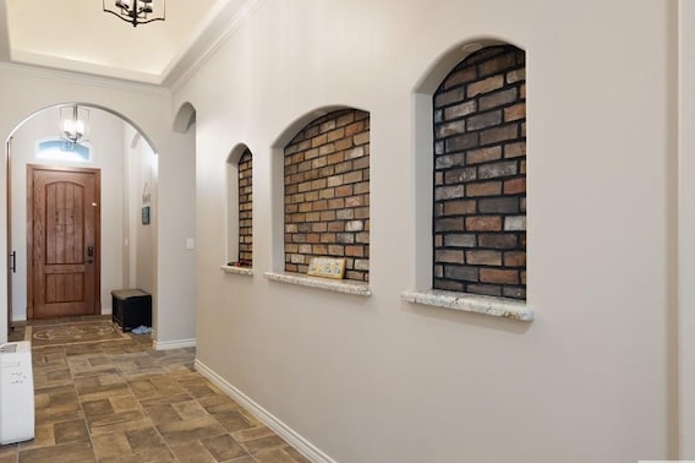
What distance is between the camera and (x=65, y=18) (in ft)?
16.3

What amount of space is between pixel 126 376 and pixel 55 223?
13.9 feet

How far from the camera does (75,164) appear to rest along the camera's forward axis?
7.64m

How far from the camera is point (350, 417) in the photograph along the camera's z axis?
2.40m

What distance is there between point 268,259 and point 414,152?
1506mm

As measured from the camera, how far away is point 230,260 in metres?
3.98

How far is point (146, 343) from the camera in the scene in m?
5.62

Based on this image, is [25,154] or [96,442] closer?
[96,442]

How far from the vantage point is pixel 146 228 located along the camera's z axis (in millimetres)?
6935

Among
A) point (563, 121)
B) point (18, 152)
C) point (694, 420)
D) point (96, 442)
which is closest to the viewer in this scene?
point (694, 420)

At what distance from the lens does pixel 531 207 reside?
157cm

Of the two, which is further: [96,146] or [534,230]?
[96,146]

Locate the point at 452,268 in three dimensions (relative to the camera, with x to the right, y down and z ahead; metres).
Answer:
(0.42, 0.15, 1.99)

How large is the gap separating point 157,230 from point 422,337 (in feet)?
13.7

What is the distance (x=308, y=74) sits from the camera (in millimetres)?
2739

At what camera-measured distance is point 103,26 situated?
5.14m

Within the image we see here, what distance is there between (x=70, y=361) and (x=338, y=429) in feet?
11.7

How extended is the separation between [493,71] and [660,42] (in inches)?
24.9

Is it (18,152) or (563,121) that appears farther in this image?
(18,152)

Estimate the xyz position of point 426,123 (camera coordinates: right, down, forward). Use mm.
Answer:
(323, -443, 2045)

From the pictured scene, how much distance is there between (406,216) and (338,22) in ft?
3.69

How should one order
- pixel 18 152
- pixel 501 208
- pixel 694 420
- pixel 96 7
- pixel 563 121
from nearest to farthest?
pixel 694 420
pixel 563 121
pixel 501 208
pixel 96 7
pixel 18 152

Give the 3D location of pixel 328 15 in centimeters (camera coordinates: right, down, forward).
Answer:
(-10, -112, 258)
